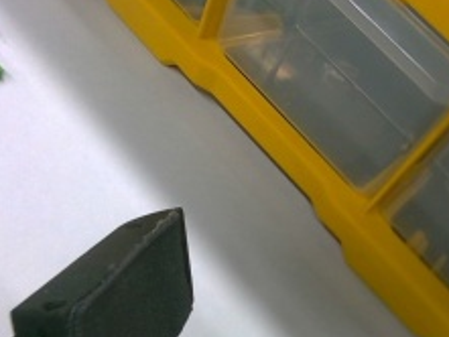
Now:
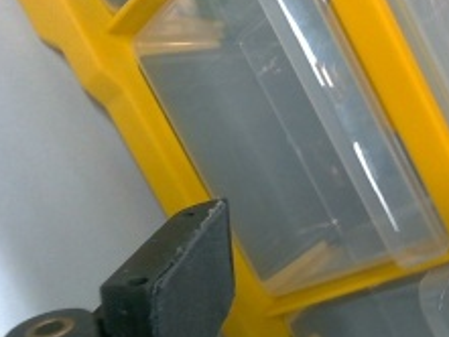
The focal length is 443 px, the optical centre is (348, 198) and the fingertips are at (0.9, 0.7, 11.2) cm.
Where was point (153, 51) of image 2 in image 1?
[231, 39]
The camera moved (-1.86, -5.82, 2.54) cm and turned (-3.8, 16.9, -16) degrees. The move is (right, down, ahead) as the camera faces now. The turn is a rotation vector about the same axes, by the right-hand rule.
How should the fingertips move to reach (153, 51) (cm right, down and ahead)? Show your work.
Same point in image 1: (231, 39)
Lens distortion: small
Corrected for the turn = (231, 39) rotated by (3.8, -16.9, 16) degrees = (134, -67)
Parallax in y = -67 - 51 = -118 px
Pixels from centre = -67 - 198 = -265 px
Depth = (focal length × move down - pixels from centre × move ahead) / parallax = (443 × (-5.82) - (-265) × 2.54) / (-118) = (-2578.26 - (-673.1)) / (-118) = -1905.16 / (-118) = 16.1 cm
Right of the camera = (x - centre x) × depth / focal length = (153 - 348) × 16.1 / 443 = -7.1 cm
Down from the camera = (y - centre y) × depth / focal length = (51 - 198) × 16.1 / 443 = -5.3 cm
Offset = (right, down, depth) - fingertips = (-7.1, -5.3, 16.1) - (0.9, 0.7, 11.2) = (-8.0, -6.0, 4.9) cm
Would closing now pinch that exact spot? no
